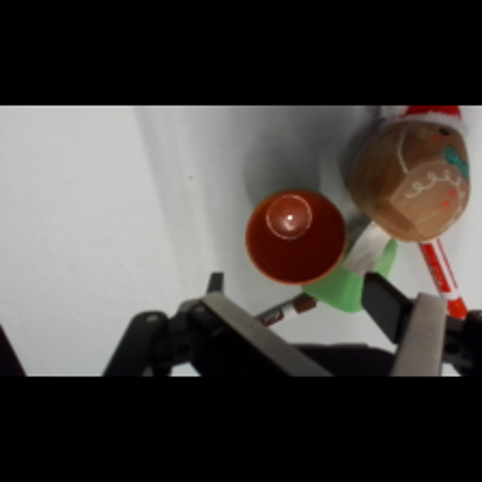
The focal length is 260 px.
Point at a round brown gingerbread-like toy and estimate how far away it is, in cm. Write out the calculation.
Location: (412, 177)
Edges: (376, 136), (458, 218)
Size in pixels = √((458 − 376)² + (218 − 136)²) = 116 px
Real size ≈ 9.3 cm
Distance = focal length × real size ÷ size in pixels = 260 × 9.3 ÷ 116 = 20.8 cm
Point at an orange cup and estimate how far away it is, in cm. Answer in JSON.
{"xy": [298, 237], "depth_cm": 28.8}
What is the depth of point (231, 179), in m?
0.293
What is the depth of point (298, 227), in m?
0.289
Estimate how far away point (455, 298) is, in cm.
28.7
